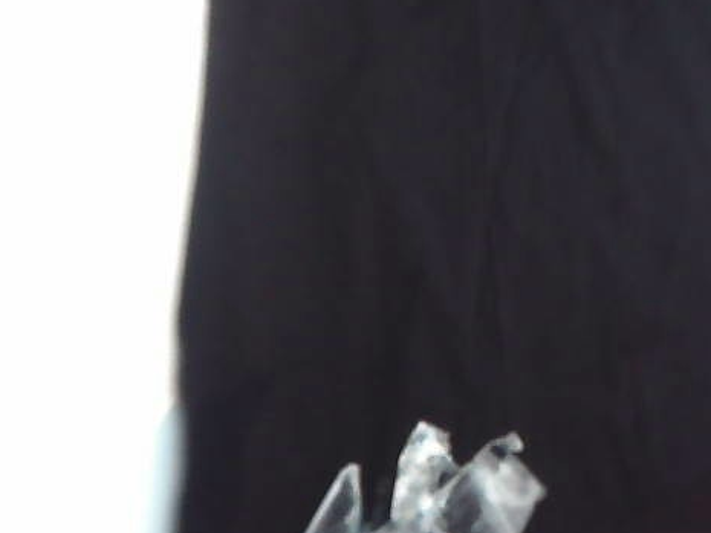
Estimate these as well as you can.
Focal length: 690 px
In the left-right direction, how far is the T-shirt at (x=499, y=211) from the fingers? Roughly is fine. Around 32mm to the right.
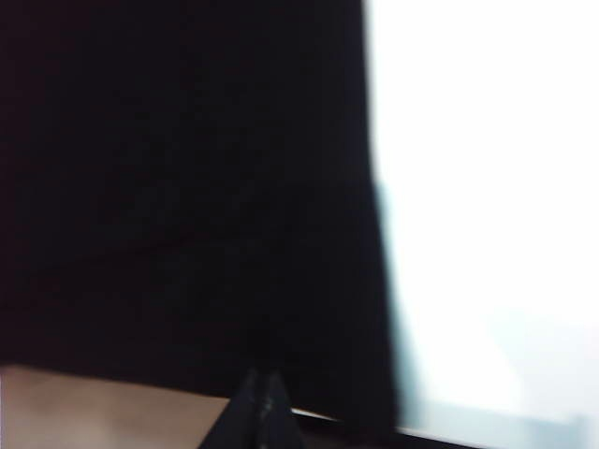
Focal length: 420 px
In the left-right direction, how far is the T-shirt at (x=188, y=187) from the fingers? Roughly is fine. Around 60mm to the left.
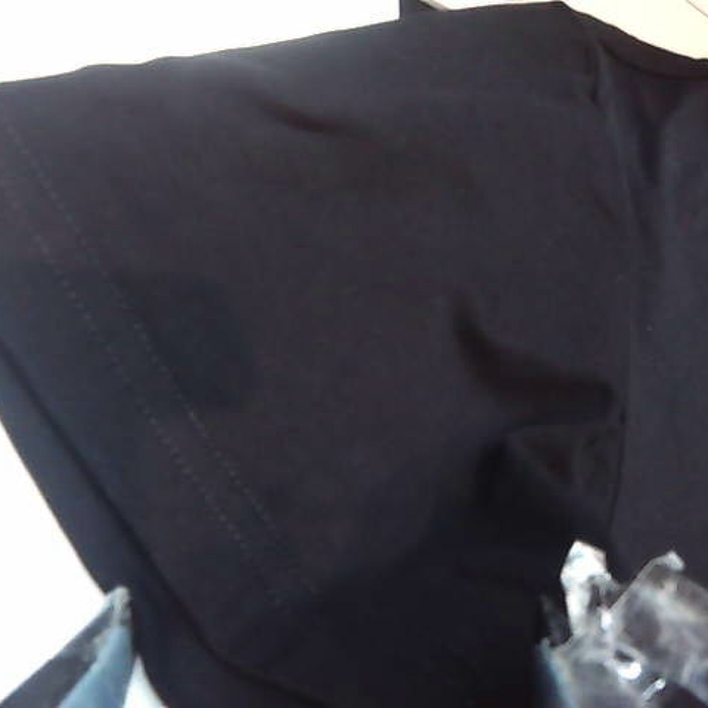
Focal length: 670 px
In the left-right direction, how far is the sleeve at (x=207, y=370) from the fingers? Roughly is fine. Around 25mm to the left.
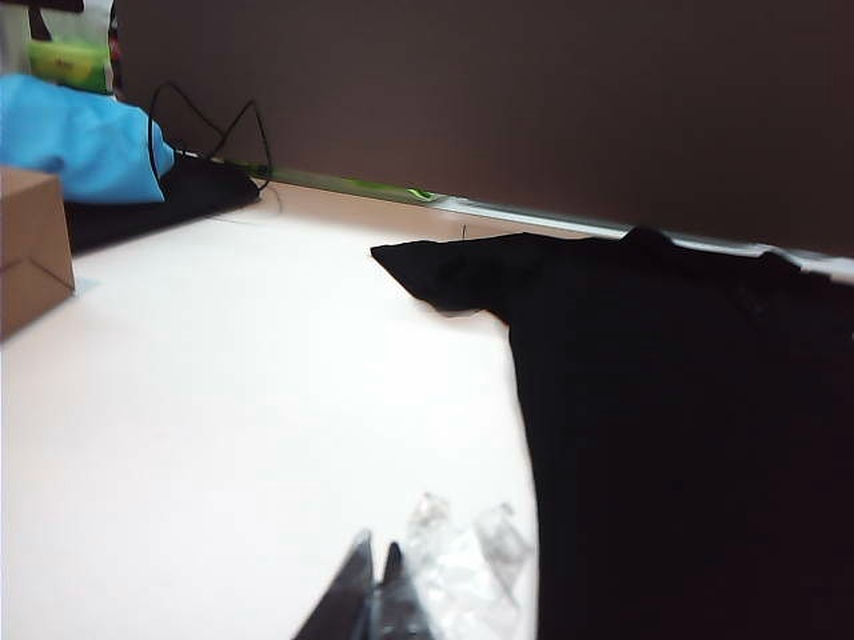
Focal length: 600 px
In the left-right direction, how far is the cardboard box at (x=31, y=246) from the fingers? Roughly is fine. Around 264mm to the left.
